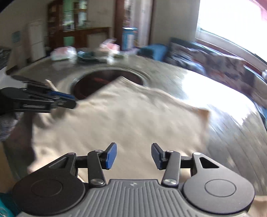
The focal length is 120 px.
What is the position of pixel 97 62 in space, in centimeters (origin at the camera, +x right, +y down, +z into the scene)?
(-17.0, -24.7, 51.8)

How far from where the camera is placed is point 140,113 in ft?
0.885

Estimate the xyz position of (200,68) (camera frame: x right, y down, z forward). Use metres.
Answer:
(0.918, -0.649, 1.447)

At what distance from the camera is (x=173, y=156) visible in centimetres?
8.9

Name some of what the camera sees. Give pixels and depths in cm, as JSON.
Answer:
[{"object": "cloth", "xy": [125, 120], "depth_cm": 25.1}]

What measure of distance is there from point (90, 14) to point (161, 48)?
2076 mm

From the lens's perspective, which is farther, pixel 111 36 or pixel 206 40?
pixel 111 36

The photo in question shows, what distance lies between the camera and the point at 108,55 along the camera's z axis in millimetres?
535

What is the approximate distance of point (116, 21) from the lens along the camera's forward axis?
1965mm

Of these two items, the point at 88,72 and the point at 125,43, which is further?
the point at 125,43

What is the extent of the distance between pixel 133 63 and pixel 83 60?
24.3 cm

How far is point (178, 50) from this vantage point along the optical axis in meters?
1.609

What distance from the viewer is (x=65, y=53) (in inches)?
21.28

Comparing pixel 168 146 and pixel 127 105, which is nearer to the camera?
pixel 168 146

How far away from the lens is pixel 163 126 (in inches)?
9.61

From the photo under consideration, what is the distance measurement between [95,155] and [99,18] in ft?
9.914

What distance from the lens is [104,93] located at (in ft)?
1.044

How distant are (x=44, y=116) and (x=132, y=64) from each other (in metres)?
0.412
